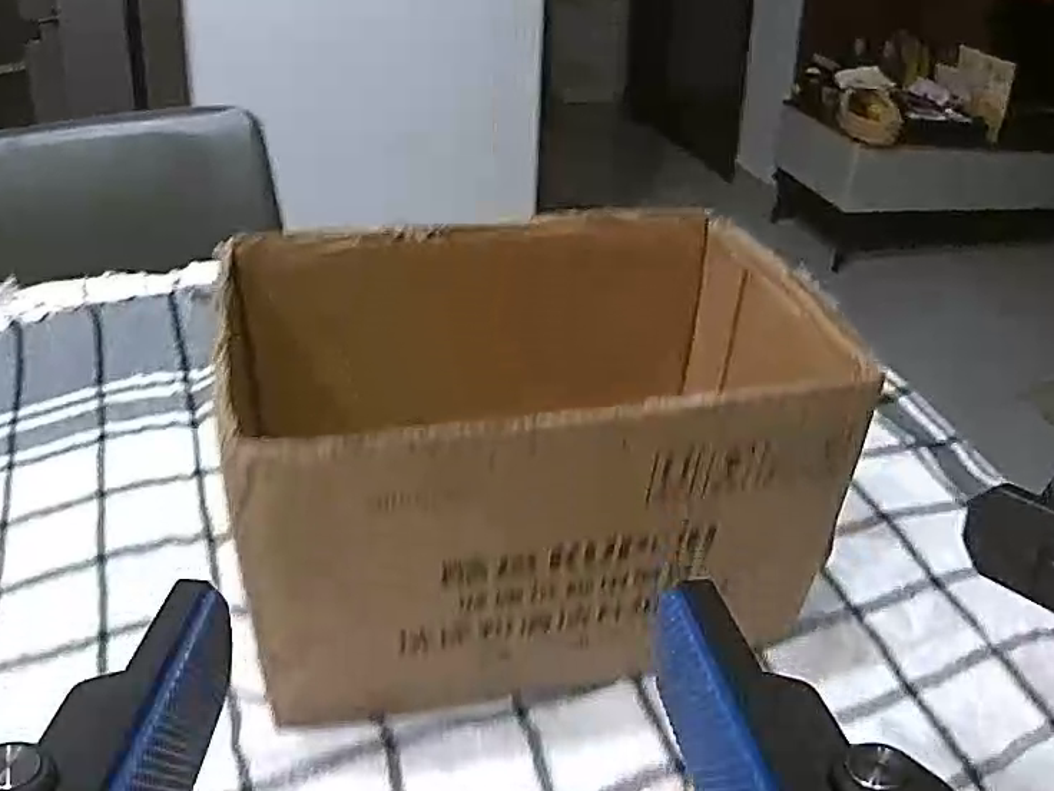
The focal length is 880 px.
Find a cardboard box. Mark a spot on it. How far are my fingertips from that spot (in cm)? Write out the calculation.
Where the fingertips would meet: pixel (440, 603), depth ≈ 13.1 cm
Cardboard box: pixel (480, 436), depth ≈ 26.1 cm
Forward = object depth - fingertip depth = 26.1 - 13.1 = 13.0 cm
Right of the fingertips ≈ 1.2 cm
Down from the fingertips ≈ -1.6 cm
Straight-line distance = sqrt(forward^2 + right^2 + down^2) = sqrt(13.0^2 + 1.2^2 + (-1.6)^2) = 13.2 cm
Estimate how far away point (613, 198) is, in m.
2.687
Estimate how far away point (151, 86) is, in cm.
131.2
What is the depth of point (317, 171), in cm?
145.9
